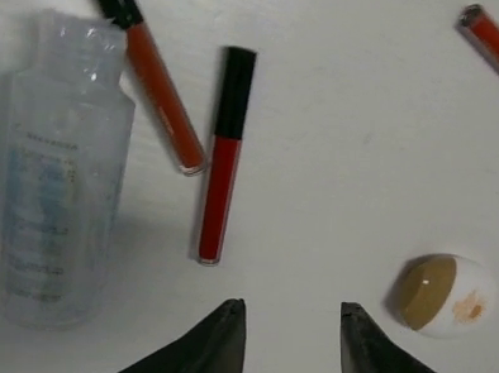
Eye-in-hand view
Operator: To get to the thin red-black lip stick near x=238, y=67, what vertical direction in the photo does the bottle near x=70, y=124 need to move in?
Robot: Up
Operator: In this wrist-camera shot, is the thin red-black lip stick near x=238, y=67 to the right or the left of the bottle near x=70, y=124?
Robot: Right
